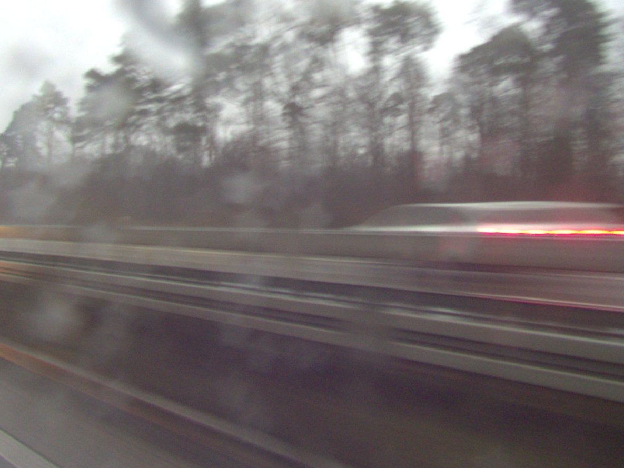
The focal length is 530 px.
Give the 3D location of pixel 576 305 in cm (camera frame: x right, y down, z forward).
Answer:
(175, 46, 363)

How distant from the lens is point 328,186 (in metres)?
38.8

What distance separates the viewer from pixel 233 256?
4747 mm

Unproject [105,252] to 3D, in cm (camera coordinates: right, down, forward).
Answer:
(-256, 22, 636)

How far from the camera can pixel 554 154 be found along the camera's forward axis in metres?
48.1

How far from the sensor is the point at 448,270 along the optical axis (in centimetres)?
351

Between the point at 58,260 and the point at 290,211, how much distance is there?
31.3 metres

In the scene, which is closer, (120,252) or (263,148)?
(120,252)

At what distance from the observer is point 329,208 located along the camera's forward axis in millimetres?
36375

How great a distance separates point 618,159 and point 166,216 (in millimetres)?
46863

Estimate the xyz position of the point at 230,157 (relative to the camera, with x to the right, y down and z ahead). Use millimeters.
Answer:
(-9993, -9029, 63130)

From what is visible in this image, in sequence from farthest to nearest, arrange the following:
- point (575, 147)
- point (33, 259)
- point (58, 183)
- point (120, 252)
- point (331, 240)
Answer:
1. point (58, 183)
2. point (575, 147)
3. point (33, 259)
4. point (120, 252)
5. point (331, 240)

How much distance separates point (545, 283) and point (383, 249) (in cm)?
106

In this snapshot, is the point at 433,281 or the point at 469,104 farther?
the point at 469,104

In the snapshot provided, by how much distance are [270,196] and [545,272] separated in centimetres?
3747

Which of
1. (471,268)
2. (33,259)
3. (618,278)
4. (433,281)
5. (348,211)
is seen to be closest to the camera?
(618,278)

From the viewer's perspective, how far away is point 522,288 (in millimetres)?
3646

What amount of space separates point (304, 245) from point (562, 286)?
6.22 ft

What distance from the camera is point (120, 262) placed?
689 cm

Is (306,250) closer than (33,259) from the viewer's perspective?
Yes

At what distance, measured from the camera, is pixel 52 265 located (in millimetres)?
7582

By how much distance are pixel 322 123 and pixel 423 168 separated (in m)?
8.46

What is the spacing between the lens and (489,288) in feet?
11.8
